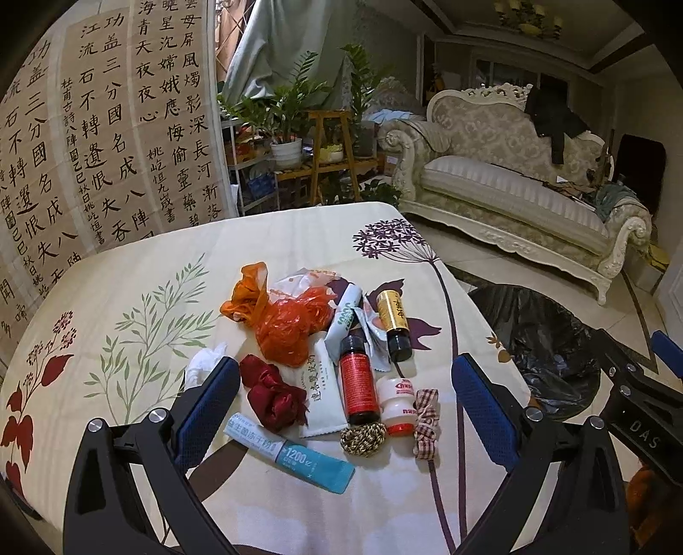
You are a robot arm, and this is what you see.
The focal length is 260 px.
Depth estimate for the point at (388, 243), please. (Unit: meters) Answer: 0.357
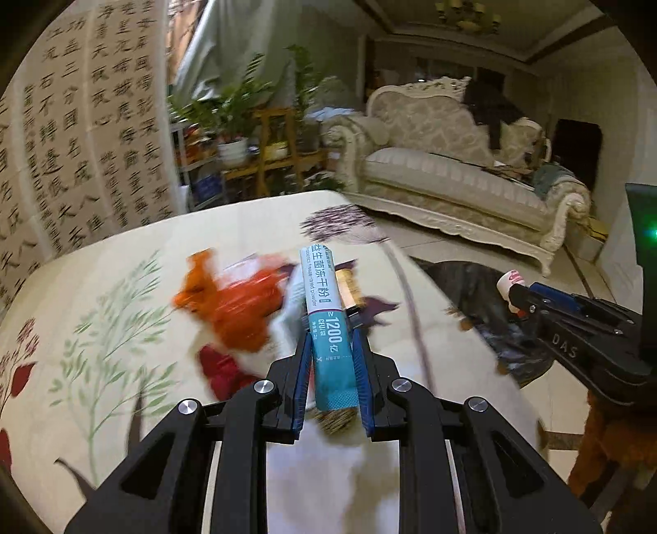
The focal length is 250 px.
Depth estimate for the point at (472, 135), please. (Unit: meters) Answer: 1.541
